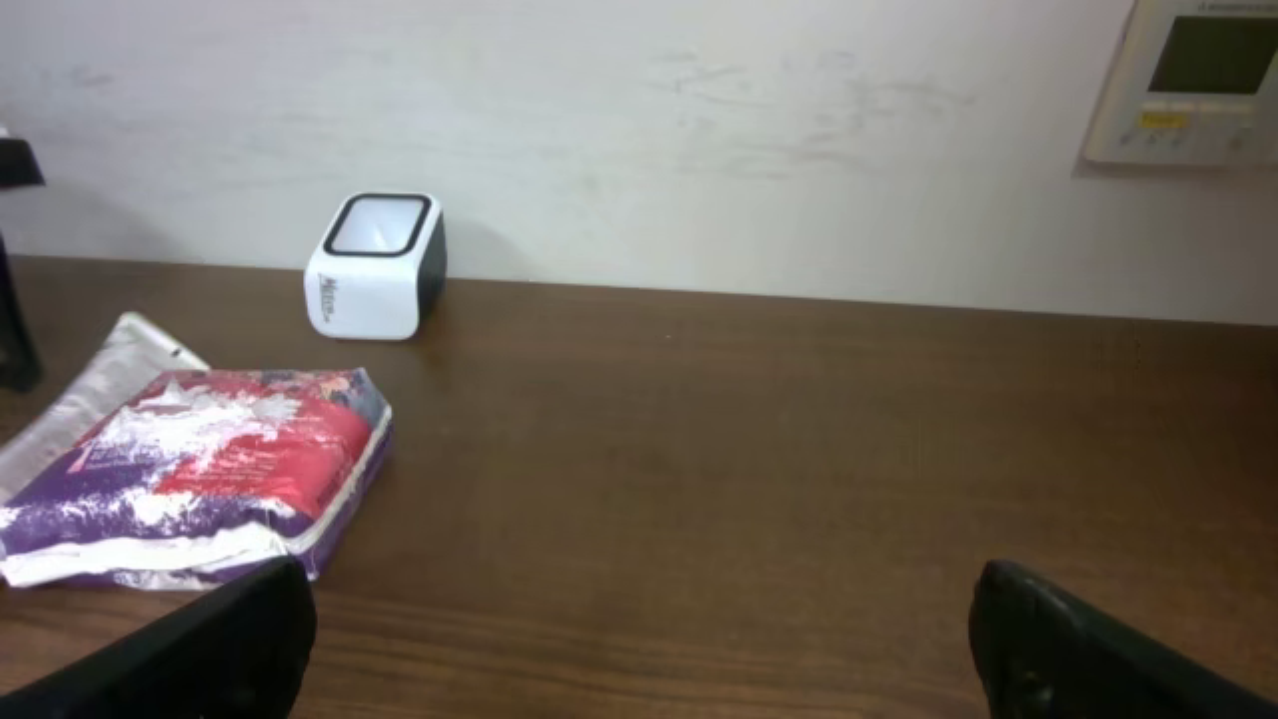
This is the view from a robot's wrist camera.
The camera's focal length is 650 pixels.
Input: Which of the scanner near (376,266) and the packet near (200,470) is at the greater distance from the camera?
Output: The scanner
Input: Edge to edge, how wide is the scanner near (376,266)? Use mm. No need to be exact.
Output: 113 mm
